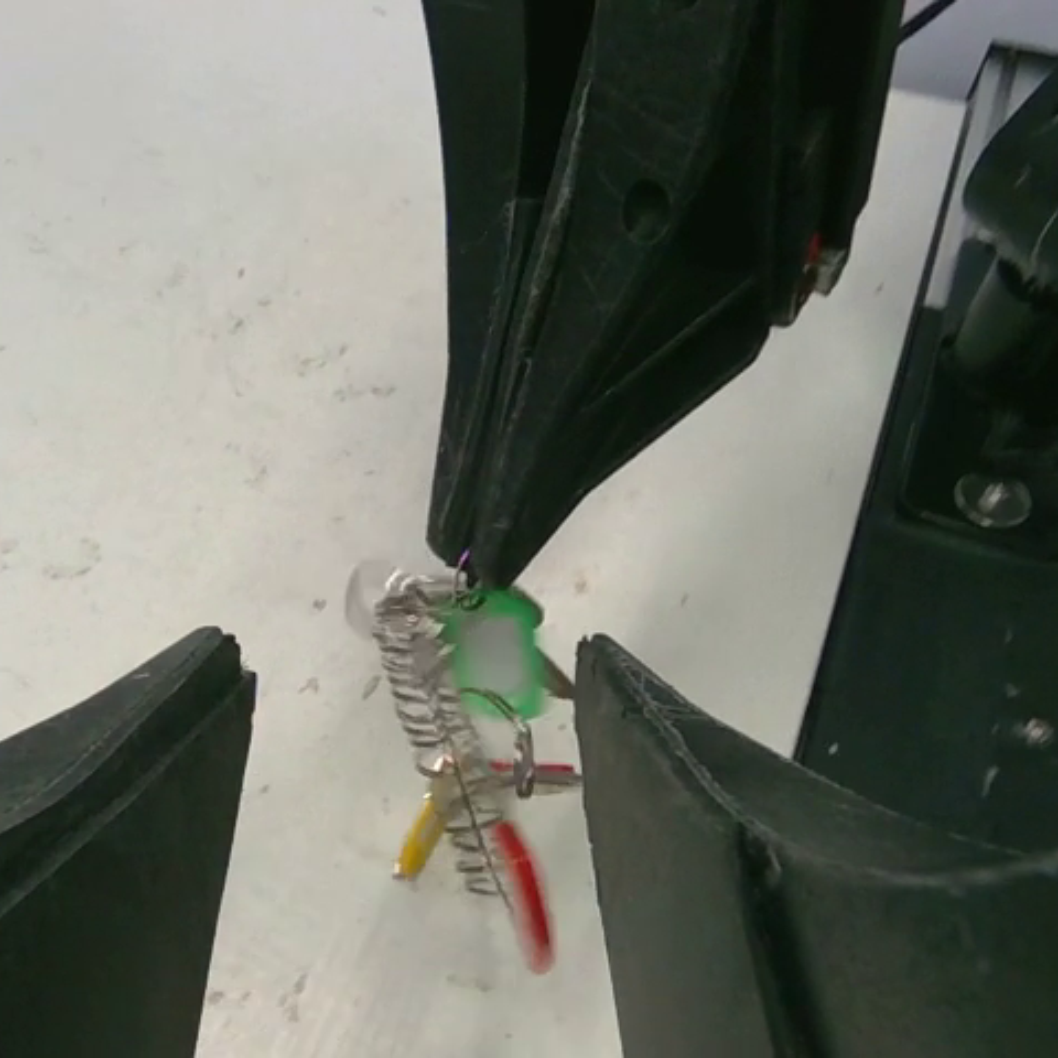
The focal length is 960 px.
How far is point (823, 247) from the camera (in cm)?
18.7
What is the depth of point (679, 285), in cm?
17.4
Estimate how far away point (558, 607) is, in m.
0.392
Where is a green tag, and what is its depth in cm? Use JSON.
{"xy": [492, 618], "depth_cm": 19.7}
